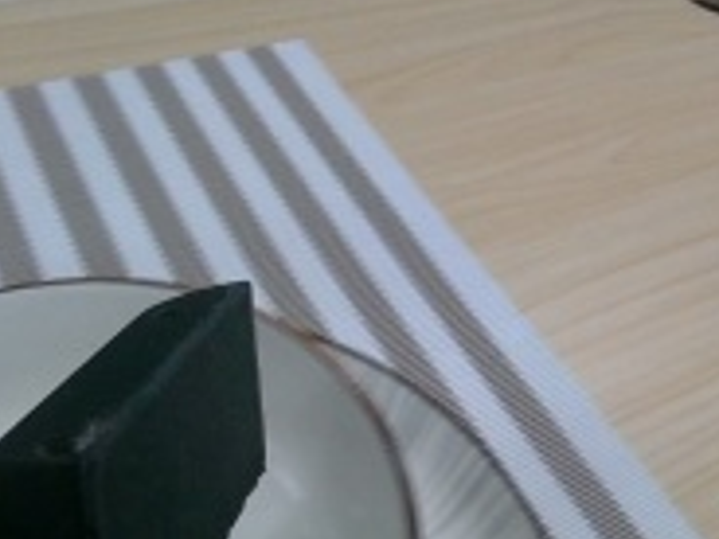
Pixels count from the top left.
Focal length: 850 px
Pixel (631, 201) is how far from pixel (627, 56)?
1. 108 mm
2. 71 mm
1. 108 mm
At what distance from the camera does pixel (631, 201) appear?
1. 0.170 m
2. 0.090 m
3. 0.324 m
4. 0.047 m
3. 0.324 m
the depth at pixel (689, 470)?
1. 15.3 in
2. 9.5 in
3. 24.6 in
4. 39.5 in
2. 9.5 in
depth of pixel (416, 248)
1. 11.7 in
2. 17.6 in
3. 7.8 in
1. 11.7 in
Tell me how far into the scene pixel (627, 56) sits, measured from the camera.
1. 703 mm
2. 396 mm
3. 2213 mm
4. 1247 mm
2. 396 mm
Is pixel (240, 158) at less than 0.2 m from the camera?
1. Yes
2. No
2. No
